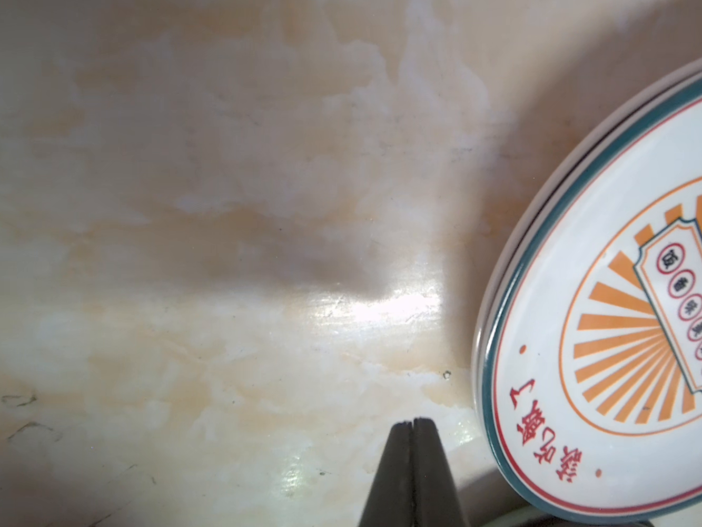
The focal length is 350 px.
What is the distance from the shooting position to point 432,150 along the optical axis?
0.346 ft

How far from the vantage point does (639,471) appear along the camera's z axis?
144 millimetres

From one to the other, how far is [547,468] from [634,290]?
7.5 centimetres

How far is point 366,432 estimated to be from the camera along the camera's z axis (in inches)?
5.90

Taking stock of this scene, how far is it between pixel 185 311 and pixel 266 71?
2.90 inches

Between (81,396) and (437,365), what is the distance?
0.122 meters

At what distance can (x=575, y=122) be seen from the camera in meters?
0.103

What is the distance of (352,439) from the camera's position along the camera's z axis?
151 mm

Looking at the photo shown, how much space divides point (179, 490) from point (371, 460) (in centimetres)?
7.5

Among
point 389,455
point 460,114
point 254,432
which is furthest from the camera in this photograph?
point 254,432

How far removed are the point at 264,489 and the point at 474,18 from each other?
0.179 meters

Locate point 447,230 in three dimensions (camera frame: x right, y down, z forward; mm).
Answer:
(33, -11, 116)

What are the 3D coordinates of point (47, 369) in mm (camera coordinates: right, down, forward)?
(-93, 31, 130)

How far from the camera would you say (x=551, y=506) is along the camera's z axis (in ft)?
0.462

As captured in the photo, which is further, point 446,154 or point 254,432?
point 254,432

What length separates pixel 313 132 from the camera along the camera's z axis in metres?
0.103

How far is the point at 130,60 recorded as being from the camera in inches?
3.78

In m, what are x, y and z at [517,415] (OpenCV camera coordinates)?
(0.062, 0.052, 0.125)

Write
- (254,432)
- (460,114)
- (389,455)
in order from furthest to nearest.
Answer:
(254,432), (460,114), (389,455)

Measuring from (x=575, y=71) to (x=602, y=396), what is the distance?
0.118 m

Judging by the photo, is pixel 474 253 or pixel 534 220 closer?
pixel 534 220

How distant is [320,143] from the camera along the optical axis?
0.342 ft

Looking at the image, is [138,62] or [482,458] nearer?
[138,62]
